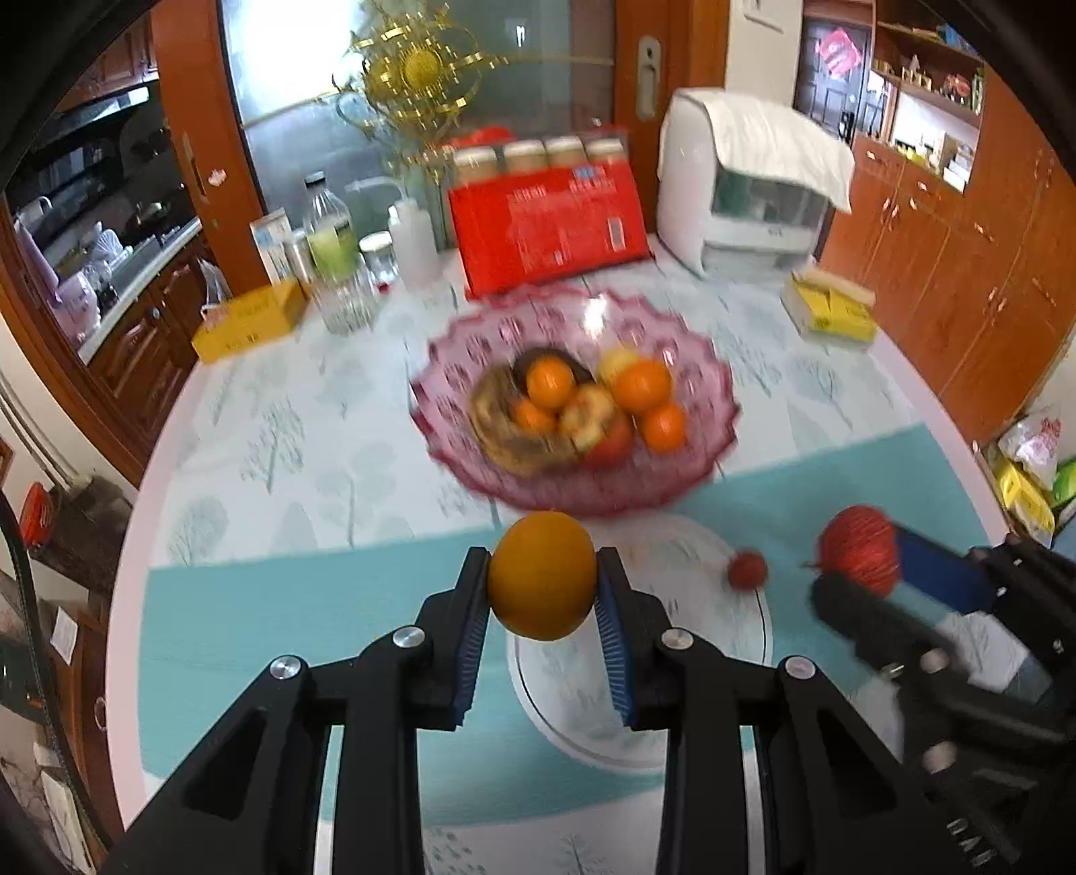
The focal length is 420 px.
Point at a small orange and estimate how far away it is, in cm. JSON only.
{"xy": [663, 429], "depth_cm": 30.7}
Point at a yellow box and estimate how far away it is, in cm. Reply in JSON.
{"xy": [259, 317], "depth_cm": 47.5}
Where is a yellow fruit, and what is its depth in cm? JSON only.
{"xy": [543, 566], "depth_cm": 10.4}
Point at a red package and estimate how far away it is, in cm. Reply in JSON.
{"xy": [551, 223], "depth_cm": 47.5}
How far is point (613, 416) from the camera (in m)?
0.309
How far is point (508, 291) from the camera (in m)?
0.531
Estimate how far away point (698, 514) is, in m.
0.332
